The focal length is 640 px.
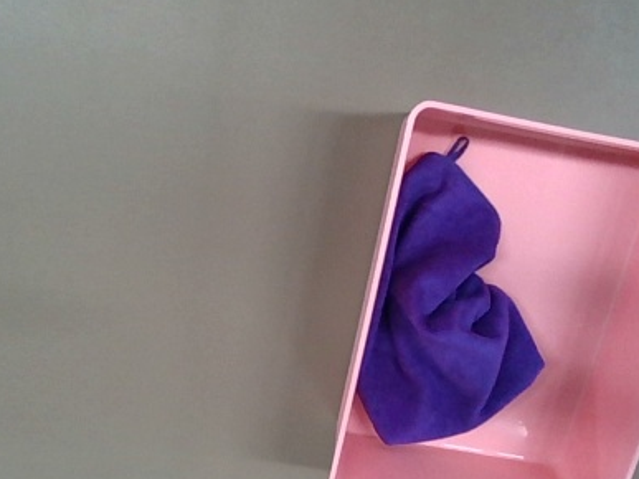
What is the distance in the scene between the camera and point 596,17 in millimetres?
527

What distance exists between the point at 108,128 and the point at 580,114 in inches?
15.49

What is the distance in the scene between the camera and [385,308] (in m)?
0.57

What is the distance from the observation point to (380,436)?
581 millimetres

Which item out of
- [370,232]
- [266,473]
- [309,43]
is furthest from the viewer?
[266,473]

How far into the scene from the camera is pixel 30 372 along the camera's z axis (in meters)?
0.59

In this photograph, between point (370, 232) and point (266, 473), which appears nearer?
point (370, 232)

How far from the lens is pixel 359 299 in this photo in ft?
1.90

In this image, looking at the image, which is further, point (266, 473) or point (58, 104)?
point (266, 473)

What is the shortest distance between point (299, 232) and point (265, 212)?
0.114 ft

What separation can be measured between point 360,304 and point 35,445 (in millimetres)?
354

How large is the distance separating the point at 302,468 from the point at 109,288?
257 millimetres

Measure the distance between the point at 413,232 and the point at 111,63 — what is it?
0.942 feet

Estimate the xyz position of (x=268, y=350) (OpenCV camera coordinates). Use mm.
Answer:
(-48, 105, 591)

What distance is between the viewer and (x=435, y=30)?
0.53 metres

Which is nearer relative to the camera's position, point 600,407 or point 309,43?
point 309,43

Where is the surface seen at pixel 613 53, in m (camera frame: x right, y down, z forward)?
(0.236, -0.148, 0.533)

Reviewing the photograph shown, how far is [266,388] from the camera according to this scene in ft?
1.97

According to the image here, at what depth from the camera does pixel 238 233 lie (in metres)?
0.56

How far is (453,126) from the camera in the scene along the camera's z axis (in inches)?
21.30

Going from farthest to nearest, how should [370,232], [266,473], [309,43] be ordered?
[266,473] > [370,232] > [309,43]

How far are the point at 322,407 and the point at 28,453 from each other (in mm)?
300

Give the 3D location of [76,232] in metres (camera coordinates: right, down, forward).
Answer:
(-0.215, -0.006, 0.563)
